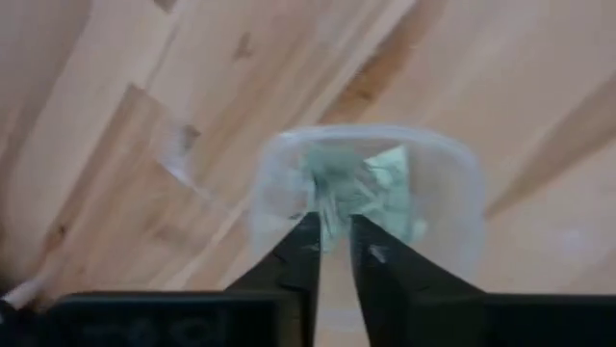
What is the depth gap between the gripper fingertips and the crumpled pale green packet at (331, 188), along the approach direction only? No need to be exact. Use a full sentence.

The approach depth from the fingertips to the crumpled pale green packet at (331, 188) is about 2 inches.

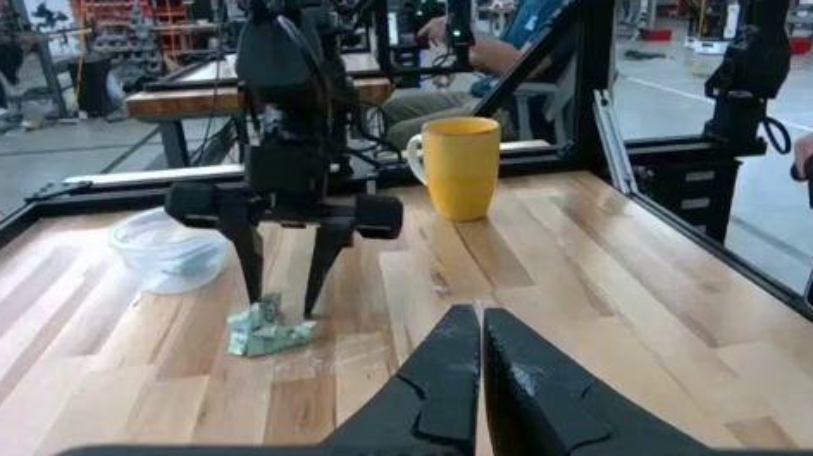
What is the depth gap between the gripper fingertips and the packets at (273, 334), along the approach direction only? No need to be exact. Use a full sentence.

The approach depth from the fingertips to the packets at (273, 334) is about 11 inches.

